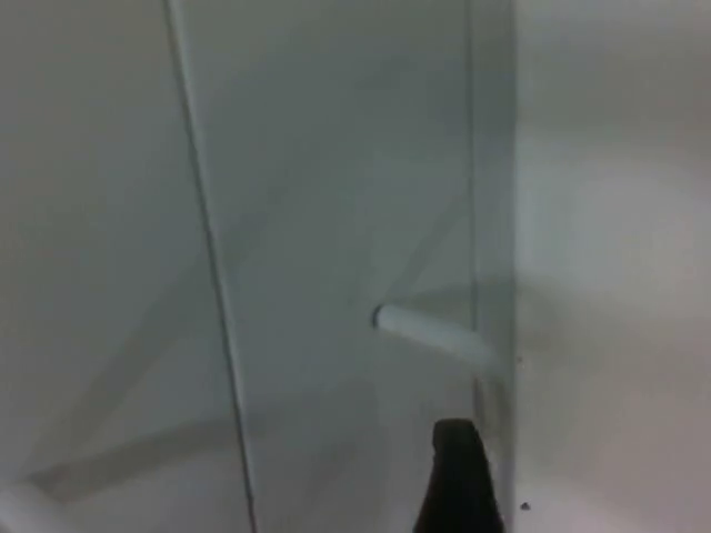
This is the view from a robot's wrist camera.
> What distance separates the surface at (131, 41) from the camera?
Estimated at 0.101 m.
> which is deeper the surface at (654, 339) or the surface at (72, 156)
The more distant is the surface at (654, 339).
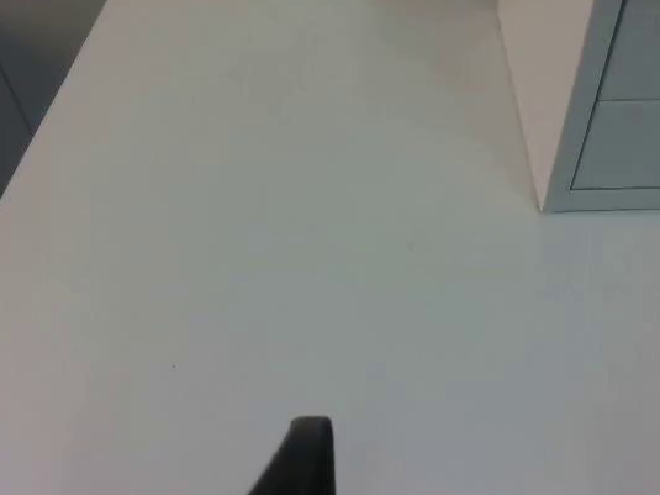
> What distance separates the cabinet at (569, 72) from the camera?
Estimated at 0.451 m.
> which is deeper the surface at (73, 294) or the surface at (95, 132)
The more distant is the surface at (95, 132).
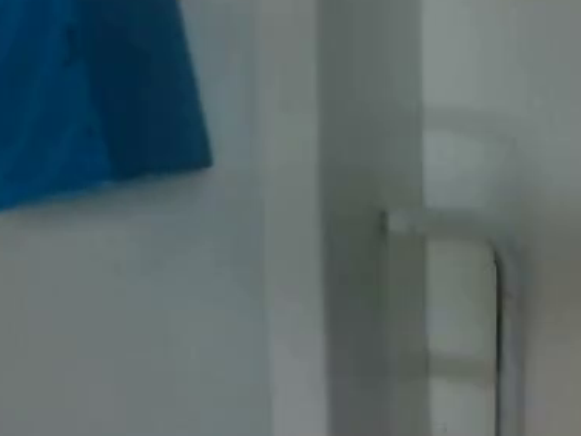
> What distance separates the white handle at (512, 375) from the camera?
Estimated at 0.225 m.
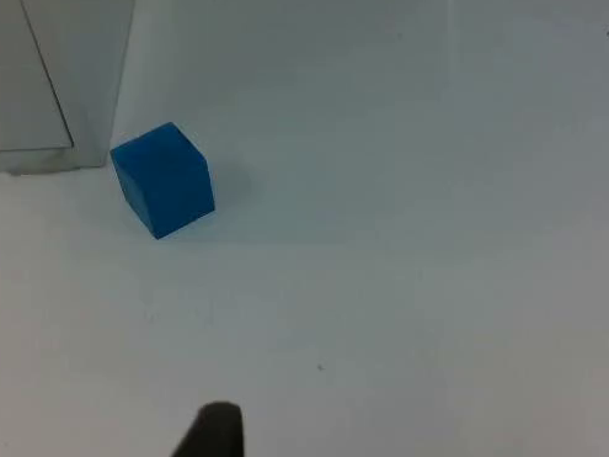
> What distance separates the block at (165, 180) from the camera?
Estimated at 0.492 m.
